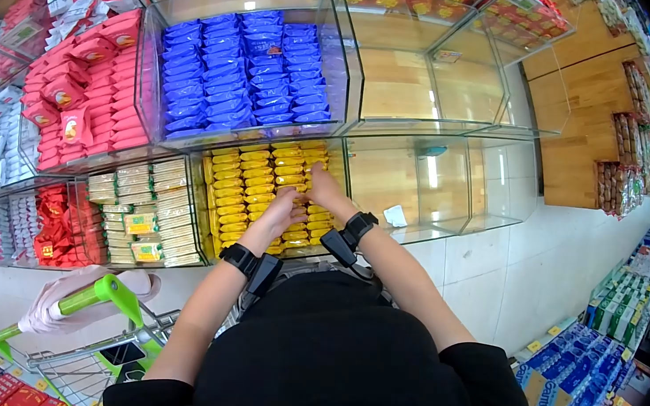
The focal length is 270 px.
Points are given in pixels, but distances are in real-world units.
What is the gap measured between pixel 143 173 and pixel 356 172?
54.6cm

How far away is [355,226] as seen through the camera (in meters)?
0.442

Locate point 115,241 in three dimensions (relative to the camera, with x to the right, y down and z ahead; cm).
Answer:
(-50.1, 9.5, 51.0)

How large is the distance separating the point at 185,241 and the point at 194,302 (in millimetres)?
194

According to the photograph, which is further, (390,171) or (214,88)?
(390,171)

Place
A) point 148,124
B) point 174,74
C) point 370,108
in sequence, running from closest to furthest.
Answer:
point 148,124, point 174,74, point 370,108

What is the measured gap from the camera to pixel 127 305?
28.7 centimetres

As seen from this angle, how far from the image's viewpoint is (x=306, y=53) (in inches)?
18.02

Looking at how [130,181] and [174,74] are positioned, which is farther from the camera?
[130,181]

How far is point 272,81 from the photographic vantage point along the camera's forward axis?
17.72 inches

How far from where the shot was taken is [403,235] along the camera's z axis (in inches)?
31.12

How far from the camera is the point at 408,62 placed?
595 mm

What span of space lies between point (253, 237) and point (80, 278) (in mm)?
402

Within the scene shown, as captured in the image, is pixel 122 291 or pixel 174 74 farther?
pixel 174 74

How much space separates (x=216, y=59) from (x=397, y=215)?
61.8cm

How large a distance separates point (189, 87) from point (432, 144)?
2.106ft

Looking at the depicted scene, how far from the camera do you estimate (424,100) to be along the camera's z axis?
2.043 ft

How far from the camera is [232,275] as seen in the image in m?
0.391

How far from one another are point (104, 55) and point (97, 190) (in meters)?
0.320

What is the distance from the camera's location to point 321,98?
47.0 centimetres

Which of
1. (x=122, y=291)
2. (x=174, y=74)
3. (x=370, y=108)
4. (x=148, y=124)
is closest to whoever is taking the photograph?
(x=122, y=291)

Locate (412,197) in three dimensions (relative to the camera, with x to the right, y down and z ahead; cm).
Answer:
(26.6, -1.7, 79.2)

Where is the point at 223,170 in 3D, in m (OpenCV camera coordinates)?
(-0.214, -0.069, 0.544)
